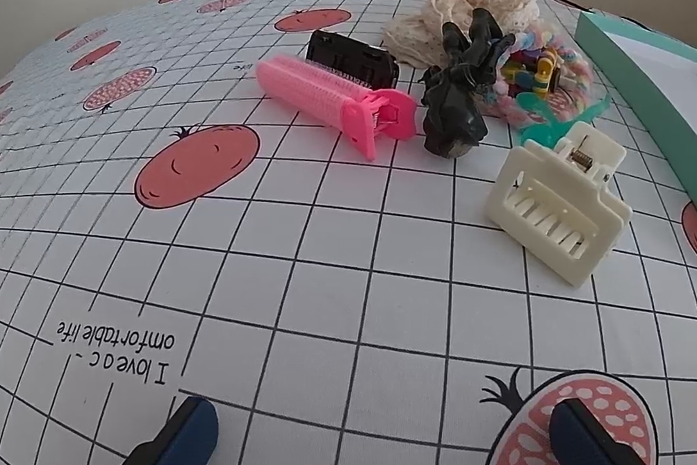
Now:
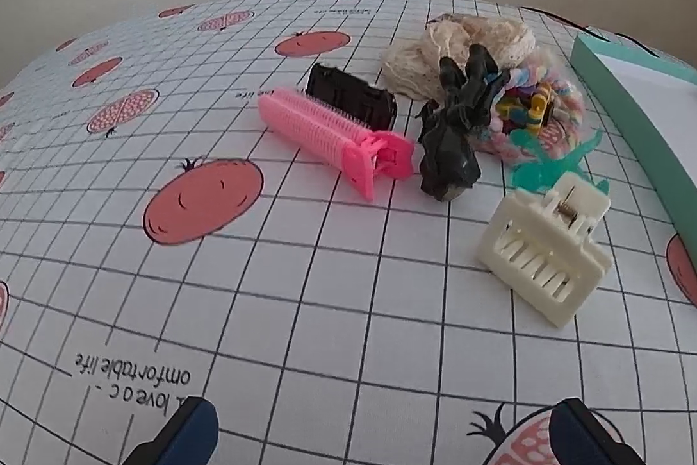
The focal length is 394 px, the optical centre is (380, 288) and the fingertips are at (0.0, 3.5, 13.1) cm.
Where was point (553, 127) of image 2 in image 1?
[560, 97]
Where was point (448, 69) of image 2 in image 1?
[451, 34]
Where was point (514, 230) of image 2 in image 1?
[524, 188]
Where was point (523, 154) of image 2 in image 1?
[530, 117]
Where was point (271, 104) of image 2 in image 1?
[270, 70]
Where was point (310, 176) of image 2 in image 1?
[308, 138]
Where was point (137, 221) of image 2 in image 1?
[128, 188]
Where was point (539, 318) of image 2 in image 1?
[554, 277]
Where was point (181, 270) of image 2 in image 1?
[171, 233]
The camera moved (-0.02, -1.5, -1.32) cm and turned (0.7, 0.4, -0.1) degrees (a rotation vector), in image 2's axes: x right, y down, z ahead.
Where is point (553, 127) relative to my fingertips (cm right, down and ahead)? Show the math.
In image 1: (560, 97)
Lens distortion: too large to triangulate
Depth by eye ≈ 21.0 cm
Right of the camera ≈ 10.6 cm
Down from the camera ≈ -9.8 cm
From the fingertips = (right, down, depth) − fingertips = (10.6, -9.8, 21.0) − (0.0, 3.5, 13.1) = (10.6, -13.3, 7.9) cm
Would closing now pinch that exact spot? no
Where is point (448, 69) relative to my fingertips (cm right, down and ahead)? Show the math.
In image 1: (451, 34)
Lens distortion: too large to triangulate
Depth by eye ≈ 20.8 cm
Right of the camera ≈ 4.0 cm
Down from the camera ≈ -13.1 cm
From the fingertips = (right, down, depth) − fingertips = (4.0, -13.1, 20.8) − (0.0, 3.5, 13.1) = (4.0, -16.6, 7.7) cm
Would closing now pinch that exact spot? no
